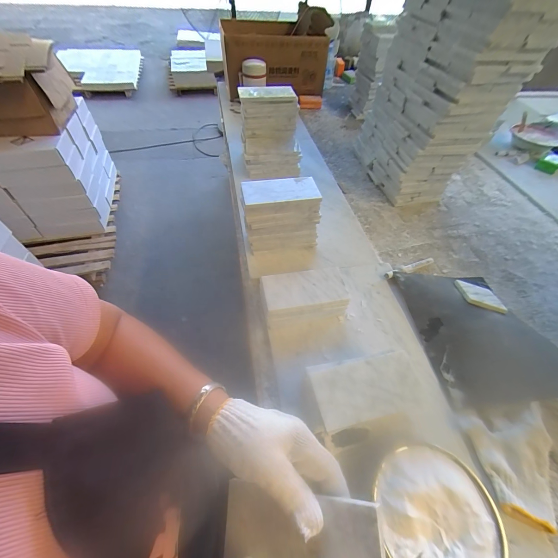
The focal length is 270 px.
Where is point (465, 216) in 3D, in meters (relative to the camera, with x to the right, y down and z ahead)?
(0.516, -0.173, 0.749)

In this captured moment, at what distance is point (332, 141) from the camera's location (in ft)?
3.16

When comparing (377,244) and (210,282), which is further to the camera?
(210,282)

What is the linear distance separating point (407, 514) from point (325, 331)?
0.27 m

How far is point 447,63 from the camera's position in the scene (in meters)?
0.58

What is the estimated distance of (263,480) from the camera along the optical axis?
23.2 centimetres

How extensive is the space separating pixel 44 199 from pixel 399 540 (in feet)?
5.30

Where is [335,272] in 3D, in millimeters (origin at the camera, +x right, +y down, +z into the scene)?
(109, -12, 521)

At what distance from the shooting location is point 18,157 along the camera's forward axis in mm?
1076

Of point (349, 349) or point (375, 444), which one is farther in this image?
point (349, 349)

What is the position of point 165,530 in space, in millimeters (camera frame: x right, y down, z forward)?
(-91, 201, 216)

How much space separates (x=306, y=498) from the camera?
0.744ft

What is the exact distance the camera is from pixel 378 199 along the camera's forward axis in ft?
2.56

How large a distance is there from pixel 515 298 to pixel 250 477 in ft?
2.14

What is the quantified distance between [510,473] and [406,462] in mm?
158

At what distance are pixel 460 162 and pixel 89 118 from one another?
5.220ft

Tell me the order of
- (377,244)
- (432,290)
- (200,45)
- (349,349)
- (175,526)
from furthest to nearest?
(200,45) > (377,244) > (432,290) > (349,349) > (175,526)

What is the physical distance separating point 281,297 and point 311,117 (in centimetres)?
86.8

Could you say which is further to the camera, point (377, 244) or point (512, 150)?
point (512, 150)

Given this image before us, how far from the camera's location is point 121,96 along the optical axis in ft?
6.05

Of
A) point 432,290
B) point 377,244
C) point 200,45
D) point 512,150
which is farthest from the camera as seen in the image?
point 200,45

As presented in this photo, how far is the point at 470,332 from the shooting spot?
1.585ft

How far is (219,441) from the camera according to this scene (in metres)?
0.25
